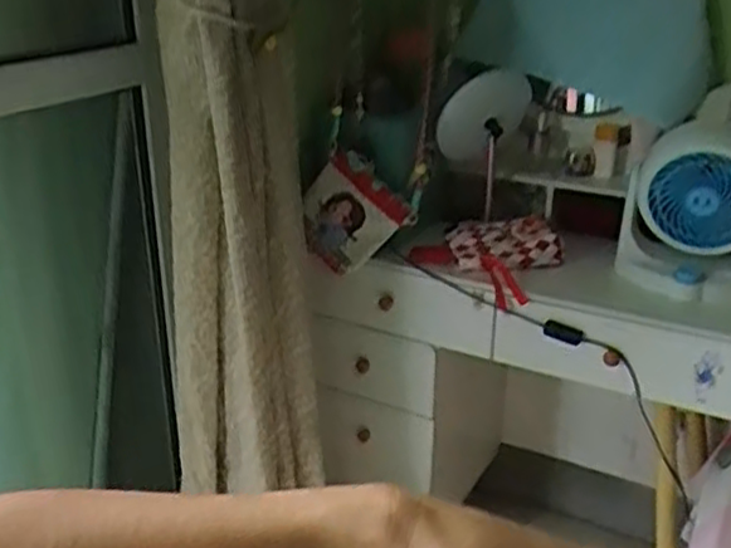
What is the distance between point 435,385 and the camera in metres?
1.562

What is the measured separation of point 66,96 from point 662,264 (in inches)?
37.67

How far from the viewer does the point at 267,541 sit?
0.874ft

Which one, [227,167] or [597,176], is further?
[597,176]

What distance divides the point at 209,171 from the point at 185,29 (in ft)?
0.678

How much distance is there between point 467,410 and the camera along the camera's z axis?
1.728 metres

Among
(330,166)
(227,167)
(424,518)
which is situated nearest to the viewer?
(424,518)

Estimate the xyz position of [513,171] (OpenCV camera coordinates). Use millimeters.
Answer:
(280, -194, 1589)

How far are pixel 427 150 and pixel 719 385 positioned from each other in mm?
610

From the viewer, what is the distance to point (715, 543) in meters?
1.268

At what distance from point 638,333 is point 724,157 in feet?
0.955

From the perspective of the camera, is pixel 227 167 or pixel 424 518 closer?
pixel 424 518

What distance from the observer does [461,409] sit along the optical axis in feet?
5.583

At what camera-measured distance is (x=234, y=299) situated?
1.275 metres

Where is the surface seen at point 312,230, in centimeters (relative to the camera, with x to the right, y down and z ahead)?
(-9.1, -7.4, 142.9)

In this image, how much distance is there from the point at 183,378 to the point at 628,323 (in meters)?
0.724

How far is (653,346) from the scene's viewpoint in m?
1.296

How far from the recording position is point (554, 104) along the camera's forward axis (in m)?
1.570

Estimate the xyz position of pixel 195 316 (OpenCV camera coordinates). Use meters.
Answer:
(-0.276, 0.068, 1.348)

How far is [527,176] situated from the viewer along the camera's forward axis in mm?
1589

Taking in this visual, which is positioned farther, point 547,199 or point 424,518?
point 547,199

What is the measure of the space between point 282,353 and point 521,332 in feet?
1.308

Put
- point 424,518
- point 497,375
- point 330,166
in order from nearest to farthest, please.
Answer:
point 424,518 < point 330,166 < point 497,375
